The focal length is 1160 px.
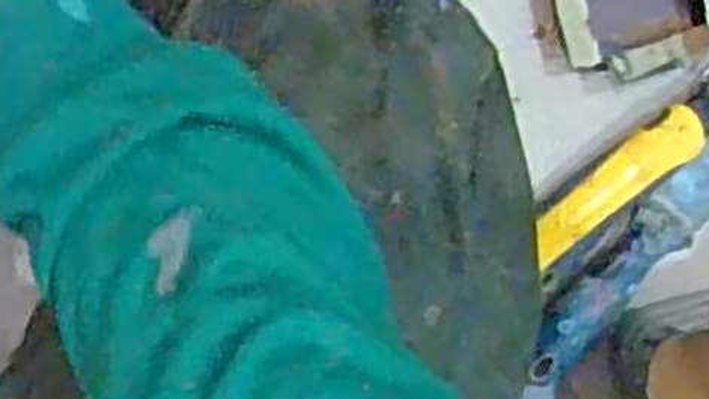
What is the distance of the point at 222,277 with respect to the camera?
33.7cm

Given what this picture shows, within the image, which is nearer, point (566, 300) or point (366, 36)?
point (366, 36)

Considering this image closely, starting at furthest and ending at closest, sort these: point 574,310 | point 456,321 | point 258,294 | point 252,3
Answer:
point 574,310 → point 252,3 → point 456,321 → point 258,294

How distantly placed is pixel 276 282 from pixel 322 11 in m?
0.162

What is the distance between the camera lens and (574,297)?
60.6cm

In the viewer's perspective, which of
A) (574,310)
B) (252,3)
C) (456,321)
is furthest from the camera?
(574,310)

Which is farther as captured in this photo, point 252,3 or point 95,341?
point 252,3

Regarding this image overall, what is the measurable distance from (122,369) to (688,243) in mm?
364

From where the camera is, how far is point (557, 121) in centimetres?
61.8

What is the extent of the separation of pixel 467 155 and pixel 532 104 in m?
0.149

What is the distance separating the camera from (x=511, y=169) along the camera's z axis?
51.3 centimetres

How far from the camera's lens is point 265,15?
476mm

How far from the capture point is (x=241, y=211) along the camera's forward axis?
1.188 feet

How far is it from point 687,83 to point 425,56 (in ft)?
0.652

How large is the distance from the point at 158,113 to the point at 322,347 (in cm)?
8.9

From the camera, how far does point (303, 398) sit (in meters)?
0.321

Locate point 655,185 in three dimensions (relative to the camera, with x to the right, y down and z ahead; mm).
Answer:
(160, -7, 609)

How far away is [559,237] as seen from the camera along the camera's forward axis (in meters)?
0.610

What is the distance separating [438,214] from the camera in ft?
1.491

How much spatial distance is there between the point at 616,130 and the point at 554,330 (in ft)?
0.366

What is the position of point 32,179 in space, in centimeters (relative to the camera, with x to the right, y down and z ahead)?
(-9.8, -0.6, 35.9)

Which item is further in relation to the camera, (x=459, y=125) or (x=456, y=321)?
(x=459, y=125)

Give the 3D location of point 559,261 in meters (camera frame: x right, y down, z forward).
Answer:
(0.109, 0.033, 0.609)
